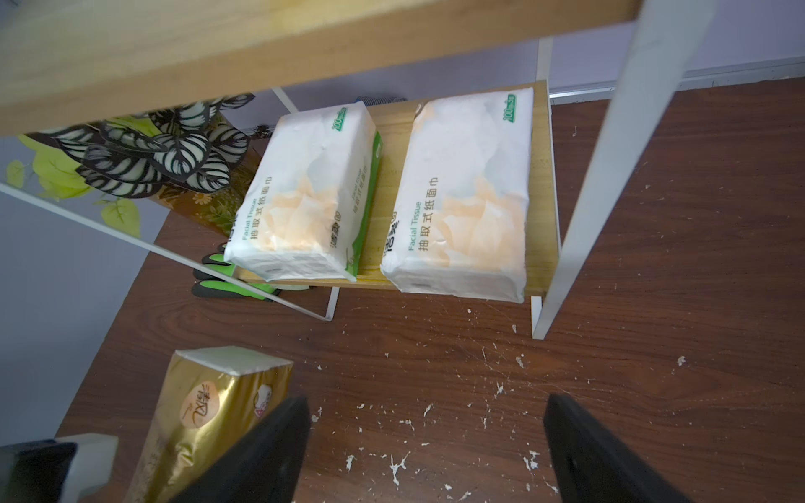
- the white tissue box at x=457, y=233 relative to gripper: Right by 2.0 centimeters, up by 2.1 centimeters, forward by 9.8 centimeters
